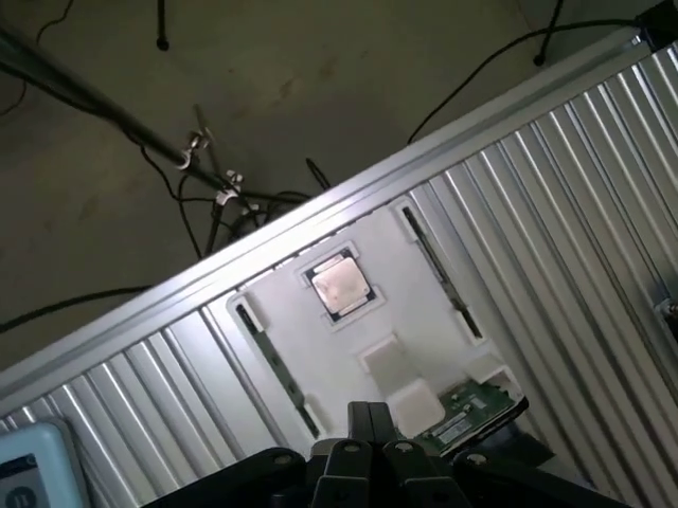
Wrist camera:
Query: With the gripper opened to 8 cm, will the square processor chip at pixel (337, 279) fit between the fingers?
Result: Yes.
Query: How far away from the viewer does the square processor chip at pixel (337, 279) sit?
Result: About 37.1 cm.
